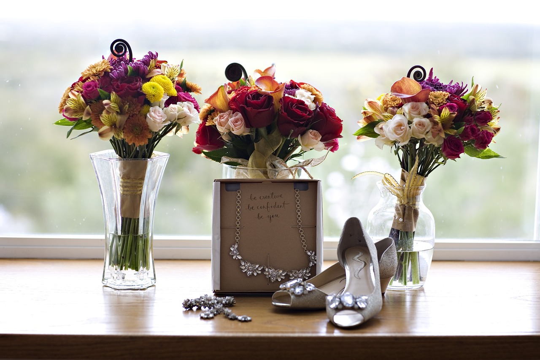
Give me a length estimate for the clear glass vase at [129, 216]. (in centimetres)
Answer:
22.1 centimetres
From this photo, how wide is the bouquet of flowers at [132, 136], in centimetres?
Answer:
22.0 centimetres
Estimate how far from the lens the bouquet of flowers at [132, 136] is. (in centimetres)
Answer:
116.6 centimetres
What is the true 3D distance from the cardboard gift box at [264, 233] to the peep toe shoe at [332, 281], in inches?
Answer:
5.6 inches
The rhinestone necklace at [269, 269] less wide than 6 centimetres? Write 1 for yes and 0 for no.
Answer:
0
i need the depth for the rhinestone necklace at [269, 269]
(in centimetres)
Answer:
121.4 centimetres
